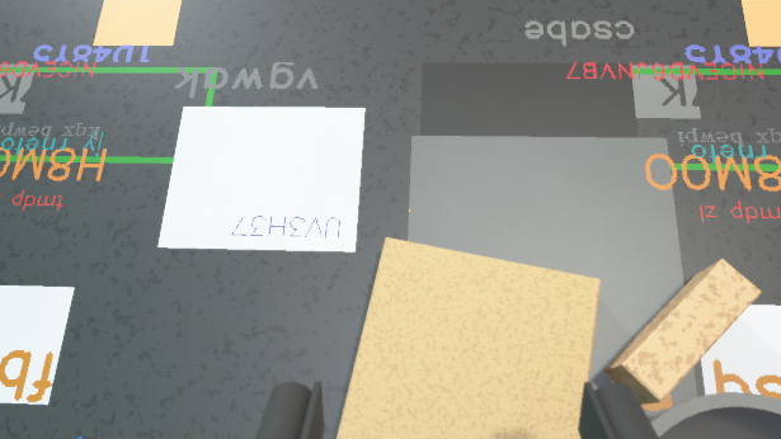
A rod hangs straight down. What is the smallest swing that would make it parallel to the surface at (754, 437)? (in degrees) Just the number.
28
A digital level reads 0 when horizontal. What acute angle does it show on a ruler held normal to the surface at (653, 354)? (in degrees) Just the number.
90
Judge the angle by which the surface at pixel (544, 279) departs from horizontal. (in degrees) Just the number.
0
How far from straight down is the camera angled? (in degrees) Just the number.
20
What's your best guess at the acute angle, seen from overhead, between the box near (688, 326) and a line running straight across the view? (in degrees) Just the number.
42
